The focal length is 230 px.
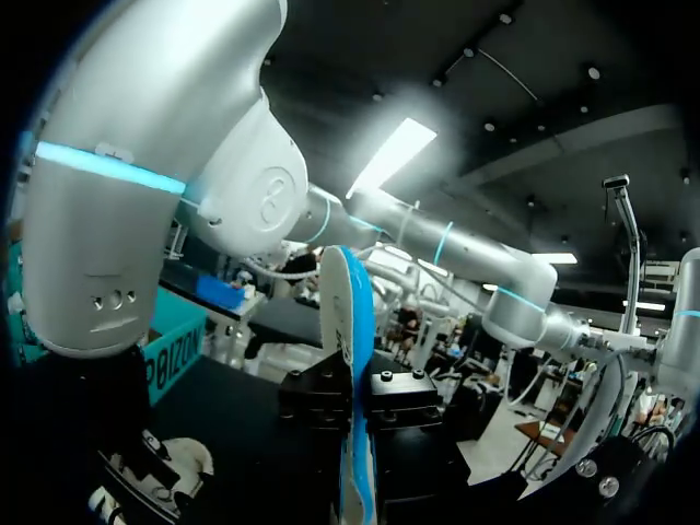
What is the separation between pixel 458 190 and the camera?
8.821ft

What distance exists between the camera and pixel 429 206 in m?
3.62

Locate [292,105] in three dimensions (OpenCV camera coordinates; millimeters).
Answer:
(-783, -2013, 2249)

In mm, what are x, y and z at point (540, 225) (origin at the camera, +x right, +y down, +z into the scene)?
(2863, -670, 2696)

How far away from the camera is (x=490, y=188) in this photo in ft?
8.51

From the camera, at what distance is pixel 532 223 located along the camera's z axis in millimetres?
2779

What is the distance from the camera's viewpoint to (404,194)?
3.54 meters

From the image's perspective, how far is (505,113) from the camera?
1.38 metres

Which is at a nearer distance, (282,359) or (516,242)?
(282,359)

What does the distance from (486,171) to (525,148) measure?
0.61m

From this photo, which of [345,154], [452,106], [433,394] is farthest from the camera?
[345,154]

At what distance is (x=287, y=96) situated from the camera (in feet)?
6.90

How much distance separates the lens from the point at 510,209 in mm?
2766

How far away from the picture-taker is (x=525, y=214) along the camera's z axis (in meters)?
2.68

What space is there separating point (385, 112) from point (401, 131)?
76.6 cm

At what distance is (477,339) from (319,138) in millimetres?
3118

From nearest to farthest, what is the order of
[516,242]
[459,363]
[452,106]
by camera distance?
[452,106]
[459,363]
[516,242]

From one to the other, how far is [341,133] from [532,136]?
7.273 ft

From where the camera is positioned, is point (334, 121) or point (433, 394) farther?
point (334, 121)

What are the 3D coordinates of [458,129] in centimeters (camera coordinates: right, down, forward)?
(103.7, -140.9, 185.9)

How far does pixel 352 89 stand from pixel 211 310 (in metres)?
2.31

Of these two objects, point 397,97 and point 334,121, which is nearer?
point 397,97

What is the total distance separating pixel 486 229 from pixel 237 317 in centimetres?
391.4
